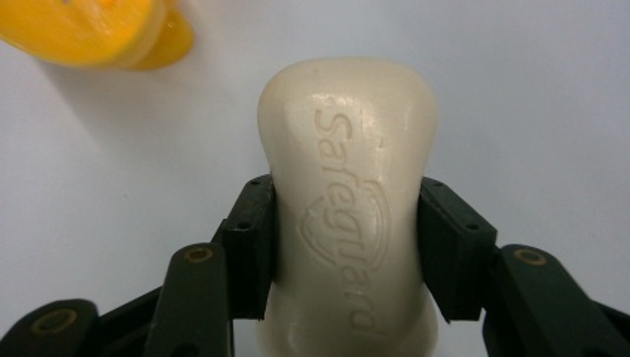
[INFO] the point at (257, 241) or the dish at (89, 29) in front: point at (257, 241)
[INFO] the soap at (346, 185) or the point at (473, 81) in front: soap at (346, 185)
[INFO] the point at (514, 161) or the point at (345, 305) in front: point at (345, 305)
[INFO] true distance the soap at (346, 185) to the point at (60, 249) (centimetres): 15.7
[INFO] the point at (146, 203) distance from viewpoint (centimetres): 15.8
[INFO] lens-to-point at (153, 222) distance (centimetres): 15.7
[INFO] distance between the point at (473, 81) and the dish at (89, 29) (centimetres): 18.5
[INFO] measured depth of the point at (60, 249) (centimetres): 15.4
